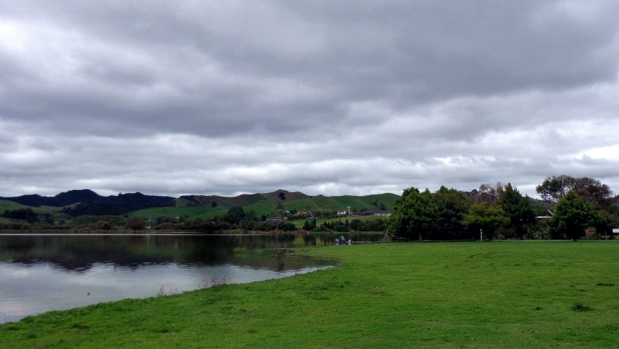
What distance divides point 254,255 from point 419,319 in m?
44.5

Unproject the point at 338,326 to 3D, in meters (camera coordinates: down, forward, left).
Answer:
(4.65, 13.82, -0.91)

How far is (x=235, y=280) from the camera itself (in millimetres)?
31606

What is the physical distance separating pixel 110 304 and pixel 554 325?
1763 centimetres

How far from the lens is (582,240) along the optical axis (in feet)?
208

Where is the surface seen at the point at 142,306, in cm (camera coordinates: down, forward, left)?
(559, 1963, 704)

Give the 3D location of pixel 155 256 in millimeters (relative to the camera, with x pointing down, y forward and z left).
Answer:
(10430, 58549, 19473)

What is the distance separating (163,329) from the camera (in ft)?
48.4

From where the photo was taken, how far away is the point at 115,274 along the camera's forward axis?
127ft

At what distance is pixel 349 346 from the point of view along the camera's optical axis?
1150 cm

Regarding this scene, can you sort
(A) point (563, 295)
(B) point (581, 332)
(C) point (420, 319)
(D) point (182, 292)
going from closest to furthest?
1. (B) point (581, 332)
2. (C) point (420, 319)
3. (A) point (563, 295)
4. (D) point (182, 292)

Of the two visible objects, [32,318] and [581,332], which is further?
[32,318]

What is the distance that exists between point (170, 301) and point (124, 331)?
5799 millimetres

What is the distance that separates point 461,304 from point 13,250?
7221 centimetres

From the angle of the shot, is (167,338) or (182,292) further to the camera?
(182,292)

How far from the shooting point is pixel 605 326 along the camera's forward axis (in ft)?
40.0

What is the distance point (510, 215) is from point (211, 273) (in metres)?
59.7

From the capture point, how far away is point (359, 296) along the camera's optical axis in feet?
64.6

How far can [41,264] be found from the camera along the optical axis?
1915 inches

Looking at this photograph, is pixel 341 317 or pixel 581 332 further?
pixel 341 317

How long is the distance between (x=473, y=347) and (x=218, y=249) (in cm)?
6167

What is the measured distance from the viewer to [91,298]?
86.5ft

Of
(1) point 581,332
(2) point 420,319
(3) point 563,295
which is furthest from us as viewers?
(3) point 563,295
